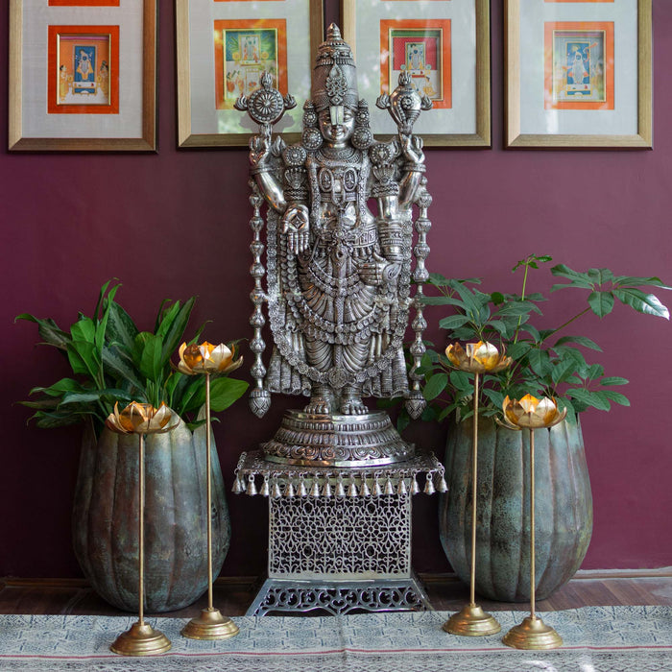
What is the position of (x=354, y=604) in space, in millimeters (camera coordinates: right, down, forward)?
(55, 792, 2355)

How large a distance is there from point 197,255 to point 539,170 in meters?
1.22

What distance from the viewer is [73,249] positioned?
2.75m

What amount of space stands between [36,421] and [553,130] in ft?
6.67

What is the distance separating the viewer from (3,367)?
2730 mm

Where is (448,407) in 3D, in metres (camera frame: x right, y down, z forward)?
(0.35, 0.22, 2.46)

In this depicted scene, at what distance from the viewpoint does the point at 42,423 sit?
2445 millimetres

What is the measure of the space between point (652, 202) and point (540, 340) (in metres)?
0.72

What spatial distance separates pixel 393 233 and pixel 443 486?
79cm

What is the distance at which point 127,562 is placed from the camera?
2.29 meters

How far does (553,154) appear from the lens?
2771 mm

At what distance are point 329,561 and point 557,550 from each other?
26.7 inches

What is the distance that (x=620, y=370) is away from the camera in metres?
2.79

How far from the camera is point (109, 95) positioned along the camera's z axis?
272cm

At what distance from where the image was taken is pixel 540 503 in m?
2.37

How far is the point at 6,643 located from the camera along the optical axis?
6.61 ft

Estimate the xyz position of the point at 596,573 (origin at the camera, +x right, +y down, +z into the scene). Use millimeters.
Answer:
(902, 822, 2762)

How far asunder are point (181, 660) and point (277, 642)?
26 centimetres
